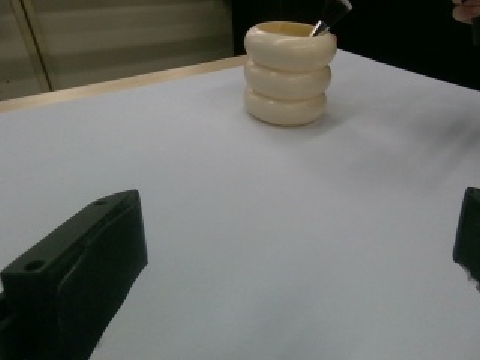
| width of the cup located at (287, 69) in scene (m) | 0.096 |
| depth to the cup located at (287, 69) (m) | 0.341 |
